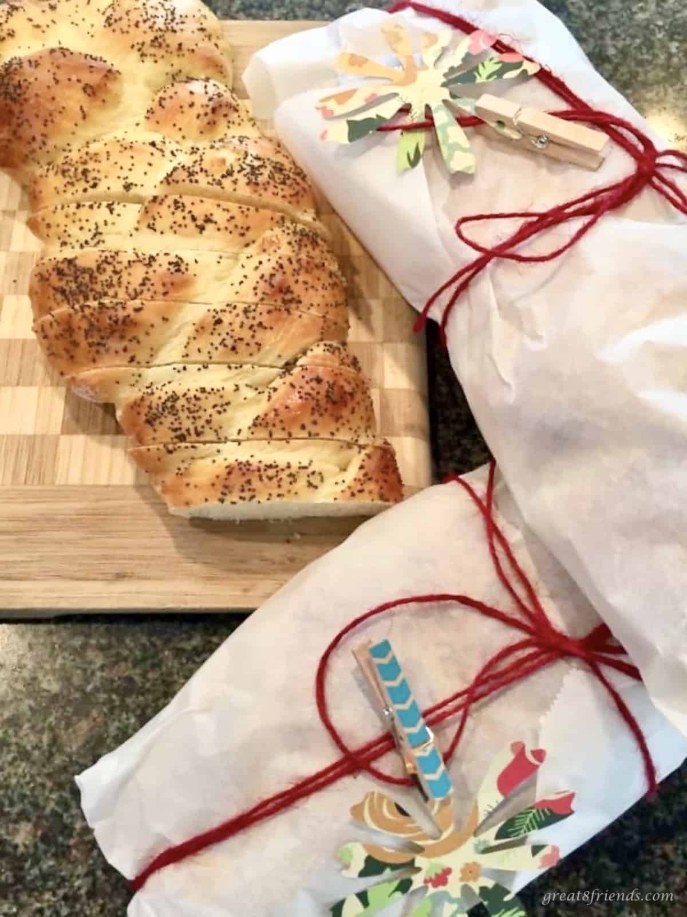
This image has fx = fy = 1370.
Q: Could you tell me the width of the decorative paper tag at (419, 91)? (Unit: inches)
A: 2.8
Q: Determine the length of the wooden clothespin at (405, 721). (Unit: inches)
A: 2.6
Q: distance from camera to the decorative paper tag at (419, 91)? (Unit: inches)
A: 24.5
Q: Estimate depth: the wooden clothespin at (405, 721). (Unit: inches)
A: 20.9
